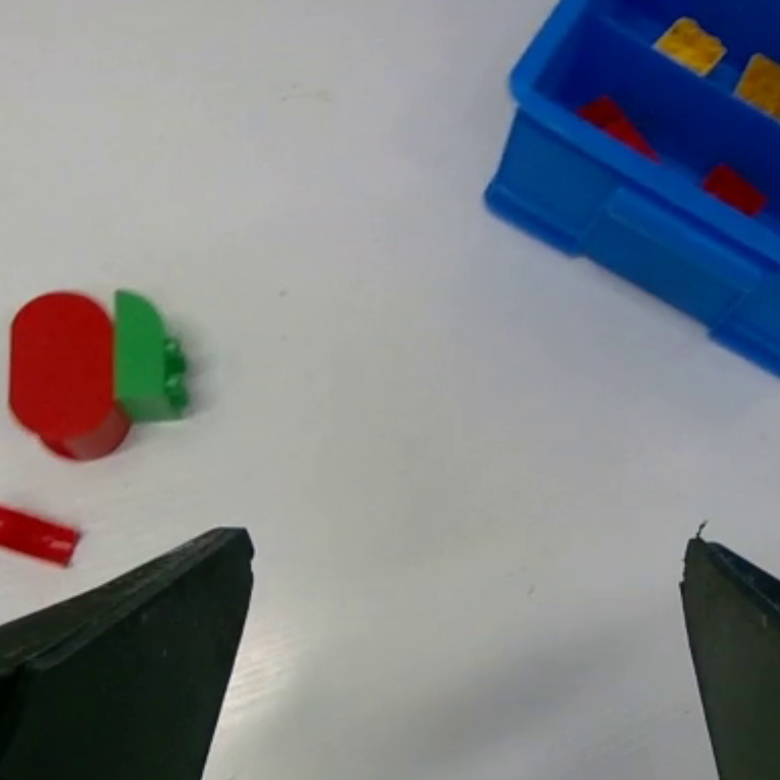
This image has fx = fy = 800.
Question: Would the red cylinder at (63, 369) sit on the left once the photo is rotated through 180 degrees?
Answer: No

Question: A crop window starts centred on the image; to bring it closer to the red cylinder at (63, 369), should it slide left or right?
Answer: Left

